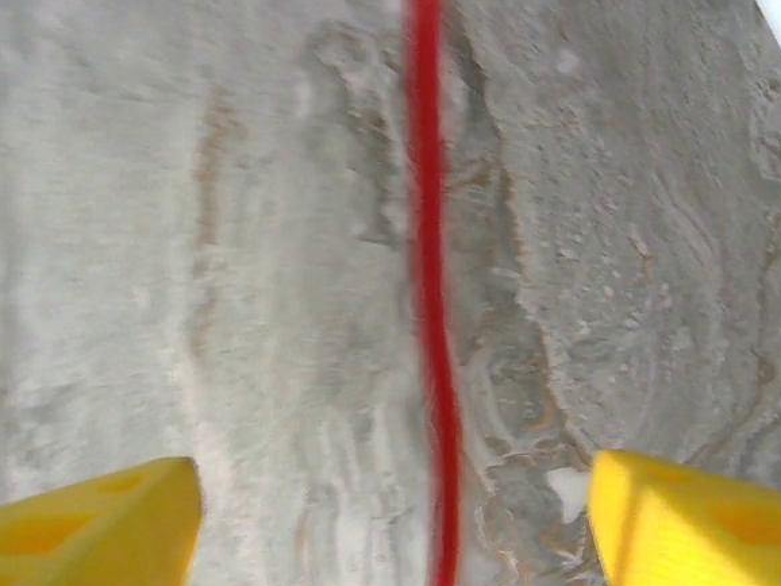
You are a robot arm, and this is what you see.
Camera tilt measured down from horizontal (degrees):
84°
